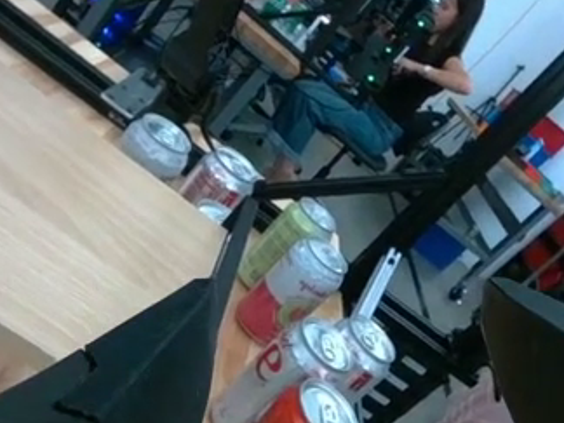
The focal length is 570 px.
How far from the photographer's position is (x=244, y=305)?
1.947ft

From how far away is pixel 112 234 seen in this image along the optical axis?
0.318m

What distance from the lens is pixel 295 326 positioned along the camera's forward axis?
1.446 ft

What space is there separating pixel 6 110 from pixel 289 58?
52.11 inches

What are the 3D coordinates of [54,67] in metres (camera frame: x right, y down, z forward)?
(-0.281, -0.179, 0.700)

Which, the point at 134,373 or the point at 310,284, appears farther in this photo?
the point at 310,284

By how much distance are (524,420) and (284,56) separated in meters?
1.566

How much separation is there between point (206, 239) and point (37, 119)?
0.130m

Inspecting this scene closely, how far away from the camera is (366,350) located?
464mm

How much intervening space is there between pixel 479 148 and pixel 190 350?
0.813m

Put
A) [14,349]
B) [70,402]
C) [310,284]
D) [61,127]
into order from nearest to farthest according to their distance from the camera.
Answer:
1. [70,402]
2. [14,349]
3. [61,127]
4. [310,284]

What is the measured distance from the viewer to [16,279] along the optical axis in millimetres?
250

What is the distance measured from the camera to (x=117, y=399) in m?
0.063

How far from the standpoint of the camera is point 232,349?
56.4cm

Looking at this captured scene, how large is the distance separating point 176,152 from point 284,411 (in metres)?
0.237

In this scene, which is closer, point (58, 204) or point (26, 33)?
point (58, 204)

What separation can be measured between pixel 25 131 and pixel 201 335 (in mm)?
283

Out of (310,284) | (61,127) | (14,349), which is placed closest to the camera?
(14,349)

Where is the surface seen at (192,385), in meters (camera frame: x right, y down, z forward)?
(-0.014, 0.027, 0.089)

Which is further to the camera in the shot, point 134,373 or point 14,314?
point 14,314

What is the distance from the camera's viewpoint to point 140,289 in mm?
301

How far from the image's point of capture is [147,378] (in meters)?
0.071

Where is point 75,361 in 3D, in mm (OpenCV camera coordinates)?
(-26, 19, 72)
